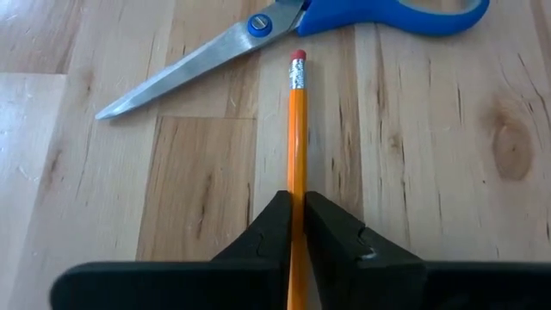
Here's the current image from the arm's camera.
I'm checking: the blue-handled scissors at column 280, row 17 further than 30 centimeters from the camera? No
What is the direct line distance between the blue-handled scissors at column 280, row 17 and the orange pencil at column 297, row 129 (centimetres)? About 5 centimeters
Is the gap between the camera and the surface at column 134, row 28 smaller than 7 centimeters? No
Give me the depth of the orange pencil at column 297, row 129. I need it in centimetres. About 12 centimeters
